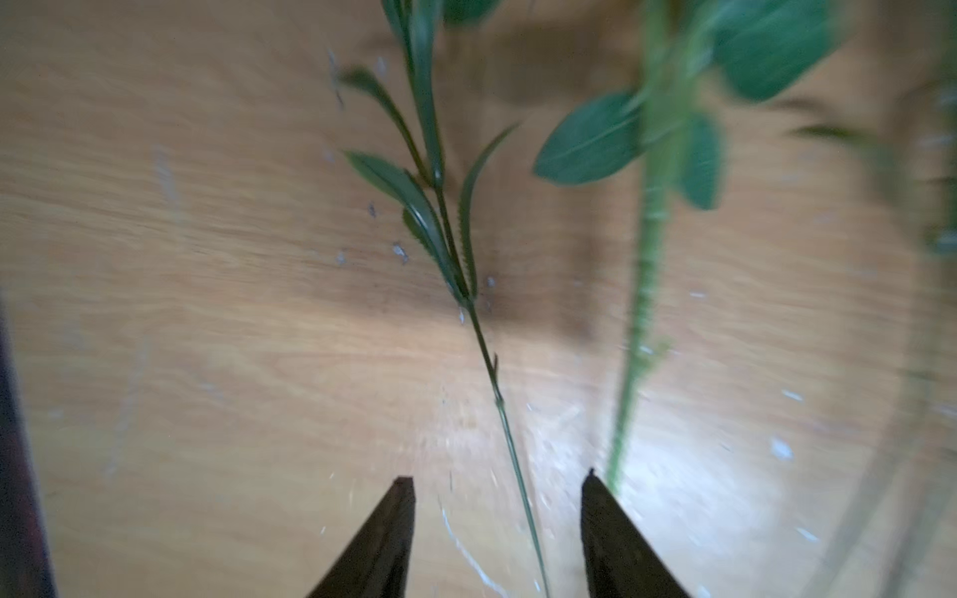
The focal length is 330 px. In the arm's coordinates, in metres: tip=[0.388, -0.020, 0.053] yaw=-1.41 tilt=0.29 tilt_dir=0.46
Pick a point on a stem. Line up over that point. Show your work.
Stem: pixel (490, 366)
Where the gripper would land: (500, 409)
Gap right in the image ≈ -0.003 m
Gap up in the image ≈ 0.018 m
Image right, in the arm's axes = (cos(yaw), sin(yaw)) = (cos(-1.41), sin(-1.41)) = (0.160, -0.987)
Image up, in the arm's axes = (-sin(yaw), cos(yaw)) = (0.987, 0.160)
Move = gap right × image right + gap up × image up = -0.003 × (0.160, -0.987) + 0.018 × (0.987, 0.160) = (0.017, 0.006) m
New position = tip + move = (0.388, -0.020) + (0.017, 0.006) = (0.405, -0.014) m
Distance to move = √(0.017² + 0.006²) = 0.018 m
Lined up before moving (within 0.02 m)? 0.018 < 0.02, so yes
